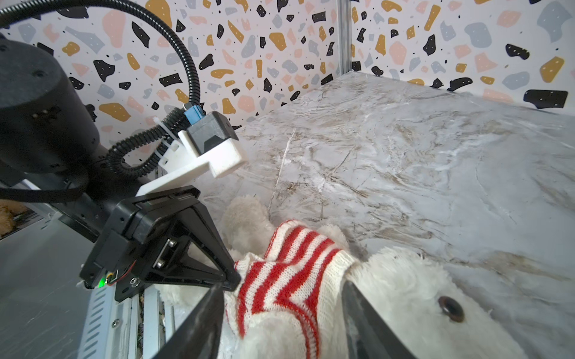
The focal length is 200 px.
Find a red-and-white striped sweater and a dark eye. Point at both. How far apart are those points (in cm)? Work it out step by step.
Red-and-white striped sweater: at (290, 281), depth ≈ 17.9 cm
Dark eye: at (452, 309), depth ≈ 15.0 cm
Difference across the image ≈ 11.9 cm
Depth difference = 17.9 - 15.0 = 2.9 cm
Distance = √(difference across the image² + depth difference²) = √(11.9² + 2.9²) = 12.2 cm
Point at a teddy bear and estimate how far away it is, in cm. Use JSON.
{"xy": [296, 263], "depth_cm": 19.4}
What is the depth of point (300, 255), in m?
0.20
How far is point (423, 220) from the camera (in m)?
0.29
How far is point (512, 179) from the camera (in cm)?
29.7
